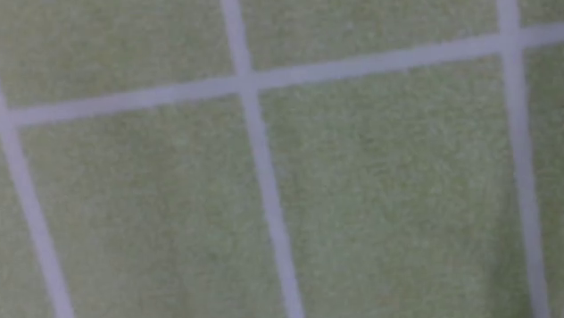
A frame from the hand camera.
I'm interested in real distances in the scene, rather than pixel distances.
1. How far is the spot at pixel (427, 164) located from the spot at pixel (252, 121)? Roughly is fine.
Just about 27 millimetres.
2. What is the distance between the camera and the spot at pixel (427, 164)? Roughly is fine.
Approximately 119 millimetres.
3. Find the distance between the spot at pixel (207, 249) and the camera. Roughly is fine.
The depth is 131 millimetres.
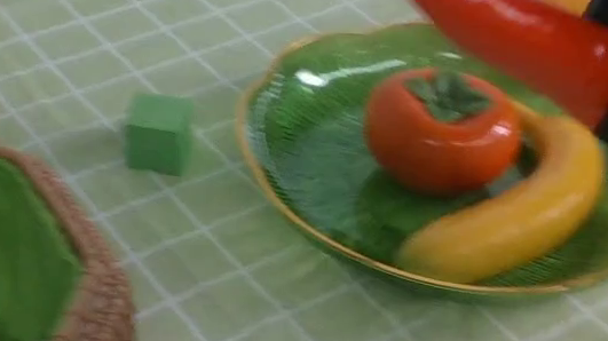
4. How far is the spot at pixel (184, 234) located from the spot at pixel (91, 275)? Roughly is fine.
Just about 211 millimetres.
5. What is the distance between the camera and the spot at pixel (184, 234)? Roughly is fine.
Approximately 609 millimetres.
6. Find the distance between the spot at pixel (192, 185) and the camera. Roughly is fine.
The depth is 644 millimetres.
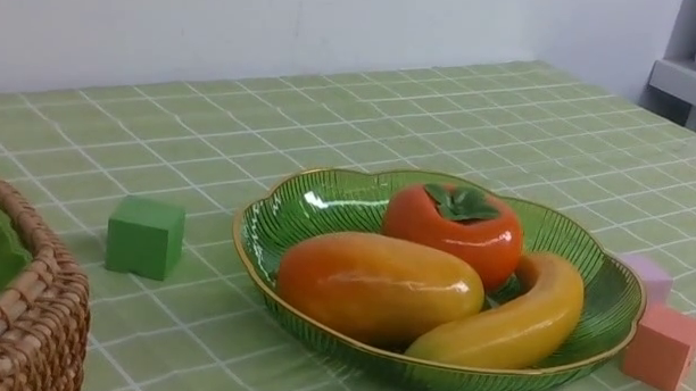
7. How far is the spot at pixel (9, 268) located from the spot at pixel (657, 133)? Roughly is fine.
Just about 840 millimetres.
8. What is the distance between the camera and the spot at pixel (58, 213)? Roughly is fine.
Approximately 681 millimetres.
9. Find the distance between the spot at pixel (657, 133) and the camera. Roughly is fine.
The depth is 1089 millimetres.
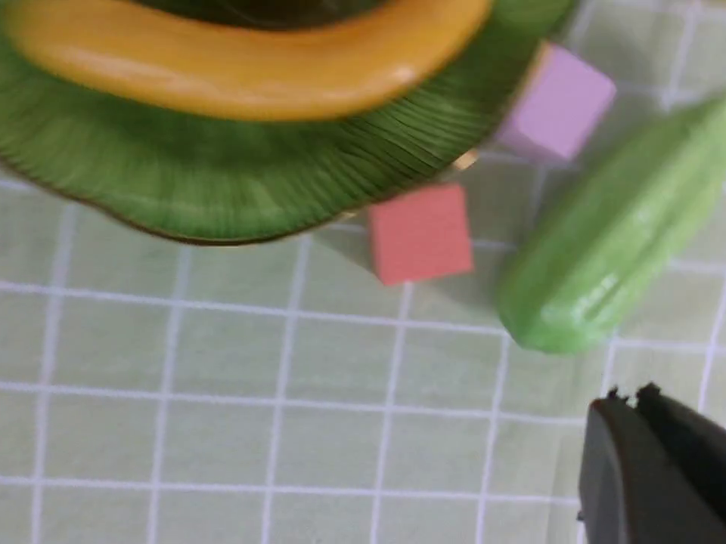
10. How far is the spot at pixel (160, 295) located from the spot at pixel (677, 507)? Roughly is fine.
Just about 240 millimetres.
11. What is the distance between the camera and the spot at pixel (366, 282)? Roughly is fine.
Approximately 296 millimetres.
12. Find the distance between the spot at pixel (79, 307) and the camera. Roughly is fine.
The depth is 285 millimetres.
